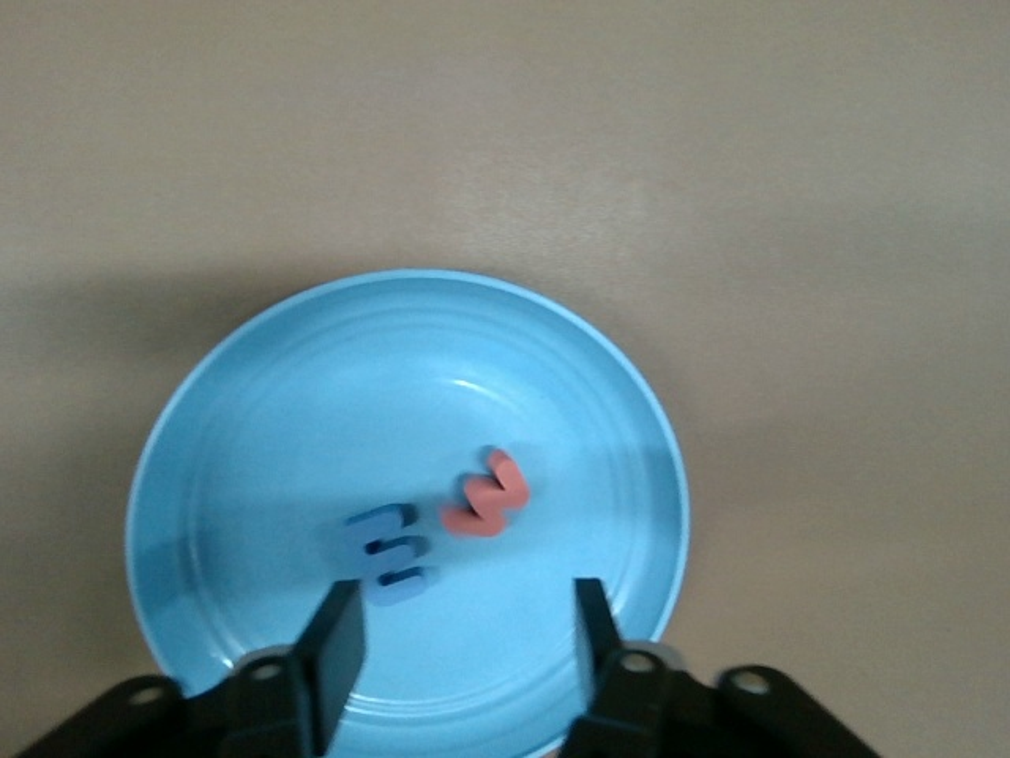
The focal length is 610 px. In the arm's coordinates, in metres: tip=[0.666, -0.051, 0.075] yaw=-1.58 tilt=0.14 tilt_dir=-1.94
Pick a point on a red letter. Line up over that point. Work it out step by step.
Red letter: at (486, 498)
Where the gripper would land: (453, 506)
Error right in the image ≈ 0.013 m
Error up in the image ≈ 0.004 m
Image right, in the arm's axes = (cos(yaw), sin(yaw)) = (cos(-1.58), sin(-1.58)) = (-0.009, -1.000)
Image up, in the arm's axes = (-sin(yaw), cos(yaw)) = (1.000, -0.009)
Move = error right × image right + error up × image up = 0.013 × (-0.009, -1.000) + 0.004 × (1.000, -0.009) = (0.004, -0.013) m
Goal = tip + move = (0.666, -0.051) + (0.004, -0.013) = (0.670, -0.064) m
Distance to move = √(0.004² + (-0.013)²) = 0.014 m
Lined up already (within 0.02 m)? 0.014 < 0.02, so yes
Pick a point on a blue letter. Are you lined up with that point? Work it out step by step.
Blue letter: at (387, 553)
Where the gripper would land: (453, 506)
Error right in the image ≈ -0.025 m
Error up in the image ≈ -0.015 m
Image right, in the arm's axes = (cos(yaw), sin(yaw)) = (cos(-1.58), sin(-1.58)) = (-0.009, -1.000)
Image up, in the arm's axes = (-sin(yaw), cos(yaw)) = (1.000, -0.009)
Move = error right × image right + error up × image up = -0.025 × (-0.009, -1.000) + (-0.015) × (1.000, -0.009) = (-0.015, 0.025) m
Goal = tip + move = (0.666, -0.051) + (-0.015, 0.025) = (0.651, -0.026) m
Distance to move = √((-0.015)² + 0.025²) = 0.029 m
Lined up (within 0.02 m)? 0.029 ≥ 0.02, so no
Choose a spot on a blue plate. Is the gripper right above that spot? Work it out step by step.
Blue plate: at (207, 428)
Where the gripper would land: (453, 506)
Error right in the image ≈ -0.083 m
Error up in the image ≈ 0.037 m
Image right, in the arm's axes = (cos(yaw), sin(yaw)) = (cos(-1.58), sin(-1.58)) = (-0.009, -1.000)
Image up, in the arm's axes = (-sin(yaw), cos(yaw)) = (1.000, -0.009)
Move = error right × image right + error up × image up = -0.083 × (-0.009, -1.000) + 0.037 × (1.000, -0.009) = (0.038, 0.083) m
Goal = tip + move = (0.666, -0.051) + (0.038, 0.083) = (0.704, 0.032) m
Distance to move = √(0.038² + 0.083²) = 0.091 m
Lined up (within 0.02 m)? 0.091 ≥ 0.02, so no
